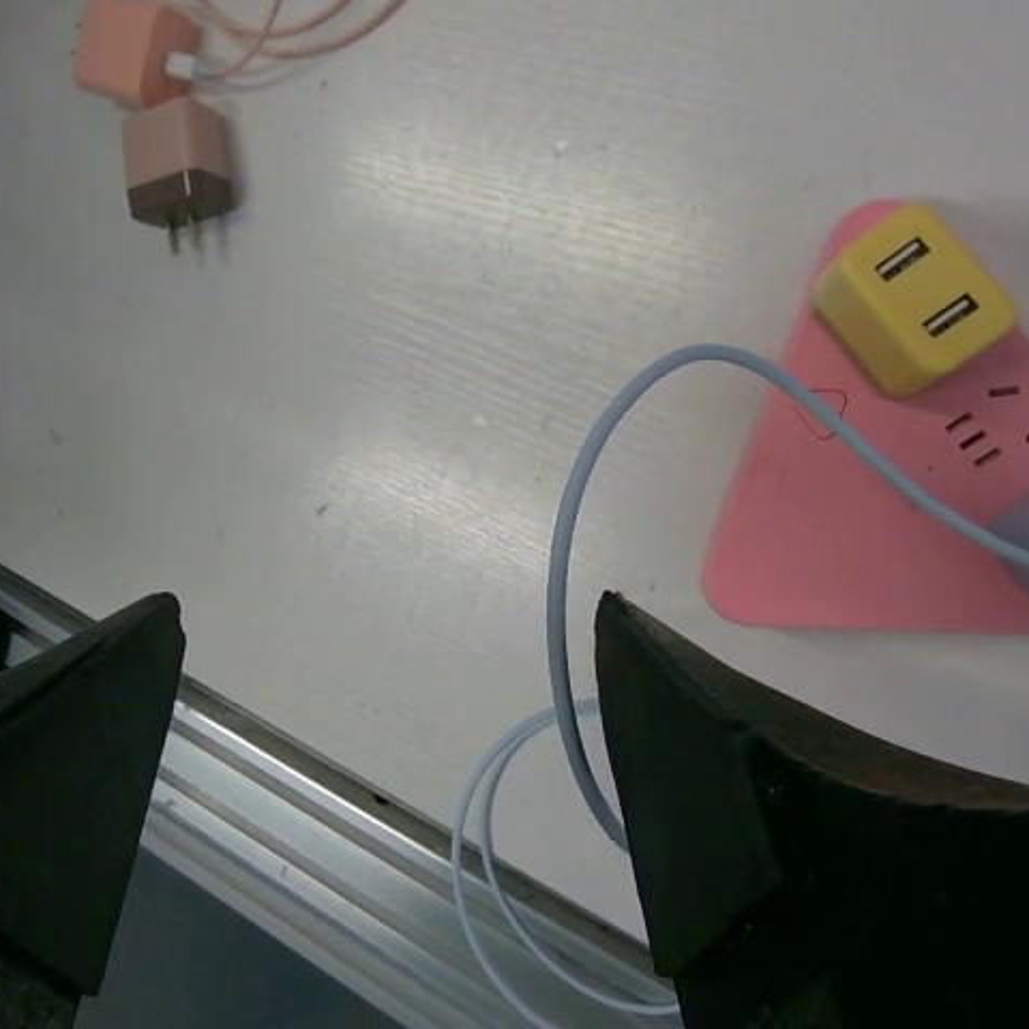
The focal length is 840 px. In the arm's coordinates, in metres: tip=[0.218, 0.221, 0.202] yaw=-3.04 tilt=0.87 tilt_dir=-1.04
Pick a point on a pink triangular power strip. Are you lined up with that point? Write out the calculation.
Pink triangular power strip: at (817, 547)
Spot straight below the gripper: (628, 510)
Error right in the image ≈ 0.066 m
Error up in the image ≈ -0.005 m
Image right, in the arm's axes = (cos(yaw), sin(yaw)) = (cos(-3.04), sin(-3.04)) = (-0.995, -0.101)
Image up, in the arm's axes = (-sin(yaw), cos(yaw)) = (0.101, -0.995)
Move = error right * image right + error up * image up = 0.066 * (-0.995, -0.101) + (-0.005) * (0.101, -0.995) = (-0.066, -0.002) m
New position = tip + move = (0.218, 0.221) + (-0.066, -0.002) = (0.152, 0.219) m
Distance to move = sqrt((-0.066)^2 + (-0.002)^2) = 0.066 m
Lined up (within 0.02 m)? 0.066 >= 0.02, so no
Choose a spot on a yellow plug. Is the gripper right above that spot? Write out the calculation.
Yellow plug: at (903, 294)
Spot straight below the gripper: (628, 510)
Error right in the image ≈ 0.083 m
Error up in the image ≈ 0.065 m
Image right, in the arm's axes = (cos(yaw), sin(yaw)) = (cos(-3.04), sin(-3.04)) = (-0.995, -0.101)
Image up, in the arm's axes = (-sin(yaw), cos(yaw)) = (0.101, -0.995)
Move = error right * image right + error up * image up = 0.083 * (-0.995, -0.101) + 0.065 * (0.101, -0.995) = (-0.076, -0.073) m
New position = tip + move = (0.218, 0.221) + (-0.076, -0.073) = (0.142, 0.148) m
Distance to move = sqrt((-0.076)^2 + (-0.073)^2) = 0.105 m
Lined up (within 0.02 m)? 0.105 >= 0.02, so no
